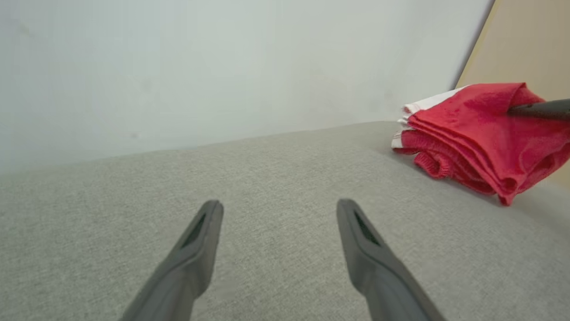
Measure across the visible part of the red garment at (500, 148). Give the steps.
Actual span ≈ 13.5 cm
Endpoints: (440, 102), (541, 179)
Span in the image = √((541 − 440)² + (179 − 102)²) = 127 px
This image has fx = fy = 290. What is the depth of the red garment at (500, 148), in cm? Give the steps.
Distance = focal length × actual span / span in the image = 290 × 13.5 / 127 = 30.8 cm
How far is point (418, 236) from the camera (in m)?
0.218
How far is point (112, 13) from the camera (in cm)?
42.0
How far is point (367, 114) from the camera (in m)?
0.951
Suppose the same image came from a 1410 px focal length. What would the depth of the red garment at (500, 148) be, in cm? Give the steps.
Distance = focal length × actual span / span in the image = 1410 × 13.5 / 127 = 149.9 cm
